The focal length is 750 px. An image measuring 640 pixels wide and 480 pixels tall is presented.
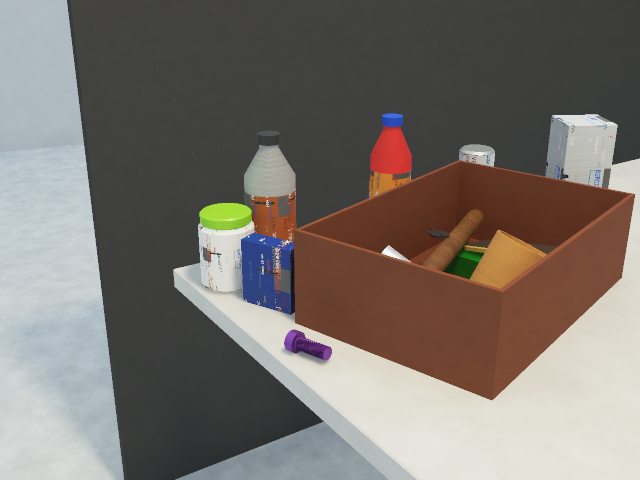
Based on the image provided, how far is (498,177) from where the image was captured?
109.2 centimetres

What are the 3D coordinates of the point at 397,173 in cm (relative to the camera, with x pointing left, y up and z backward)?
(-11.1, 9.6, -107.9)

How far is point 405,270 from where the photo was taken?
0.771 metres

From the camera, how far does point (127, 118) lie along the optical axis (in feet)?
4.195

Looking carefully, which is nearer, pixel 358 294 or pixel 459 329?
pixel 459 329

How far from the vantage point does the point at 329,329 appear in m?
0.867

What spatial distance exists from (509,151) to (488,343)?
1182 millimetres

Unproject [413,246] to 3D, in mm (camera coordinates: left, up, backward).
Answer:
(-134, -9, -1073)

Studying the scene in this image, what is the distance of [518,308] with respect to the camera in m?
0.746

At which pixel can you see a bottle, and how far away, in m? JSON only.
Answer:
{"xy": [271, 189], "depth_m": 0.983}

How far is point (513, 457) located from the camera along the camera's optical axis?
667 mm

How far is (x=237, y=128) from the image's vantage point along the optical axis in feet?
4.595

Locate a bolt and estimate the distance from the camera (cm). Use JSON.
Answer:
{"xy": [305, 345], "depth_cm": 81.8}

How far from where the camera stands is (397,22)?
60.11 inches

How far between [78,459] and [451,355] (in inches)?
45.44

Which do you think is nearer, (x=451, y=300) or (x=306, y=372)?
(x=451, y=300)

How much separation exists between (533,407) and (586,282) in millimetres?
228

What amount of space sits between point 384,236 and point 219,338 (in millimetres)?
632

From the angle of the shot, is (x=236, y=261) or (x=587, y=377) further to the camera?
(x=236, y=261)
